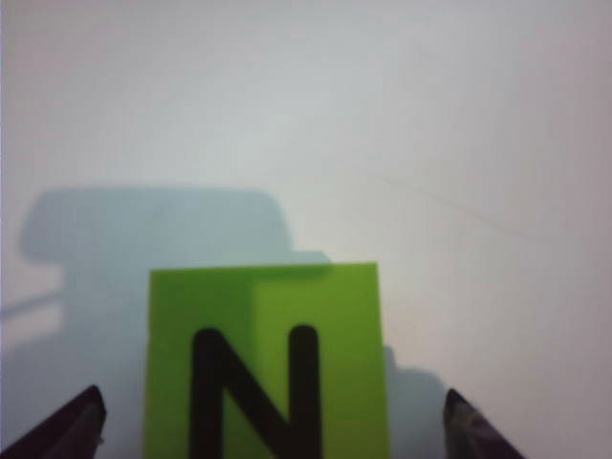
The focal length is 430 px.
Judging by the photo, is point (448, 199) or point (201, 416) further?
point (448, 199)

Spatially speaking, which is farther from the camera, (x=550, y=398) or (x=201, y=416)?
(x=550, y=398)

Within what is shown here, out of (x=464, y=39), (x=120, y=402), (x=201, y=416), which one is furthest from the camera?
(x=464, y=39)

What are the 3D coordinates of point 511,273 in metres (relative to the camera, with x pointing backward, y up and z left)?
(-0.148, -0.014, -0.067)

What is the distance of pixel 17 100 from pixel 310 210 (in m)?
0.11

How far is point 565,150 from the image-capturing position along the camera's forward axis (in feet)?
0.52

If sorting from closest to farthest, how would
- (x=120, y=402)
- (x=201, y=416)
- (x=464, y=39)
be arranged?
(x=201, y=416)
(x=120, y=402)
(x=464, y=39)

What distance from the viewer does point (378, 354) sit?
0.09m

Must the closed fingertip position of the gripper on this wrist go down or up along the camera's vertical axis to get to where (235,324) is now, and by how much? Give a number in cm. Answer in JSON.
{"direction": "up", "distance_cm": 1.8}

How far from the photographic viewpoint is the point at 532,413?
0.14 m

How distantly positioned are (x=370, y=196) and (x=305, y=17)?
0.07 m

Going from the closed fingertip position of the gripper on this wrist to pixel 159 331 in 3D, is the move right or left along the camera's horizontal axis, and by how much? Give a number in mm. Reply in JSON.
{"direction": "left", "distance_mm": 22}

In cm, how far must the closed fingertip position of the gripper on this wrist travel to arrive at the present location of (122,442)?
6.6

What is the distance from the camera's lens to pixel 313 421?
3.45 inches

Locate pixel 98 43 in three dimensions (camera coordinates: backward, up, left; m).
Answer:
(-0.155, 0.066, 0.076)

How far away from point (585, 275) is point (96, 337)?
0.16m

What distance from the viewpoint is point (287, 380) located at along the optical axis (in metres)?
0.09

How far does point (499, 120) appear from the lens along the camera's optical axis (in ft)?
0.52

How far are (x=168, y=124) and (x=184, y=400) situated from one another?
98 millimetres

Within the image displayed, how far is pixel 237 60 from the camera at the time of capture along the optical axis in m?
0.16

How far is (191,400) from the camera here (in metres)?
0.09

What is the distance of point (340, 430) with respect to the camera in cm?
8.8

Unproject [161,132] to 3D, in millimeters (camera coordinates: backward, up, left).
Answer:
(-150, 34, 53)

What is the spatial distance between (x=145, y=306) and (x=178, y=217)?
0.03 m

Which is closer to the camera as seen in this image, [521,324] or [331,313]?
[331,313]

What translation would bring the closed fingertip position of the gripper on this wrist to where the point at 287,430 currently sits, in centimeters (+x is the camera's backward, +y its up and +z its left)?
(0.8, -0.2, -0.4)

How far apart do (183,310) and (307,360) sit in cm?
2.8
